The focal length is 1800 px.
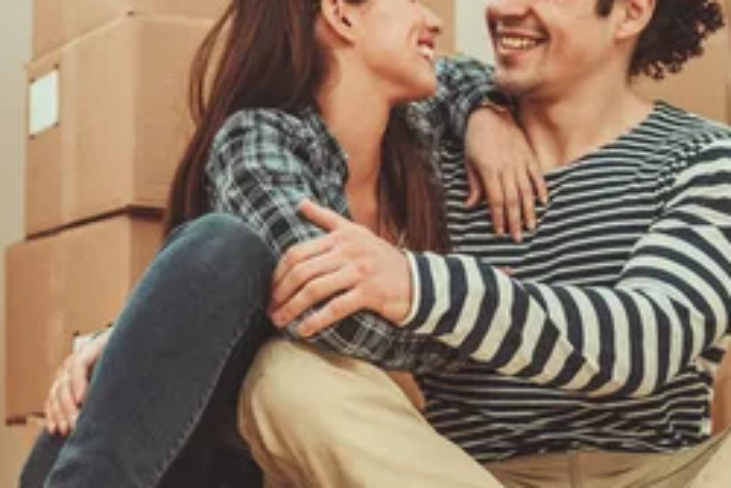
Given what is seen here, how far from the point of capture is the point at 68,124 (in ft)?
7.30

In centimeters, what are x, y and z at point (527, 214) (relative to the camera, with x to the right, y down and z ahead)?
(15, -3, 164)

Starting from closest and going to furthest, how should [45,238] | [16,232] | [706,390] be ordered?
[706,390] < [45,238] < [16,232]

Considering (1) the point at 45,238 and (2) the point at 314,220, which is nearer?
(2) the point at 314,220

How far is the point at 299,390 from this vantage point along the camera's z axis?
140 centimetres

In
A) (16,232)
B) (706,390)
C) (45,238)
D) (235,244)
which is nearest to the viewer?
(235,244)

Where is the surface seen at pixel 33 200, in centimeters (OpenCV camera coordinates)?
(-42, -6, 232)

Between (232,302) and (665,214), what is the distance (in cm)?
42

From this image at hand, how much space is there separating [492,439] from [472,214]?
221mm

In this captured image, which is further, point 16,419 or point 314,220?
point 16,419

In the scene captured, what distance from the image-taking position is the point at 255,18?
169 centimetres

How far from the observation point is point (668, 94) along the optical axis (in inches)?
95.5

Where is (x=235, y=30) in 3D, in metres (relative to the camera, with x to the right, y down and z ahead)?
(-0.12, -0.20, 1.70)

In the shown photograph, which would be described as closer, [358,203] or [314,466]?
[314,466]

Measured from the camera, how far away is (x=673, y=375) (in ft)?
4.78

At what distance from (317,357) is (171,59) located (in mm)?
794

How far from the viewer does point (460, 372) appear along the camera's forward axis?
1592 millimetres

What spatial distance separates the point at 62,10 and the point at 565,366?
111 cm

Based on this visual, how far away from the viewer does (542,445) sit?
5.22ft

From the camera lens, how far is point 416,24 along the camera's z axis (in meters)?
1.66

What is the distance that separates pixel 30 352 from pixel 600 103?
930 mm

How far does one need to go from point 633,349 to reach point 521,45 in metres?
0.43

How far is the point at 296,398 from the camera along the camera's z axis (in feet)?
4.59
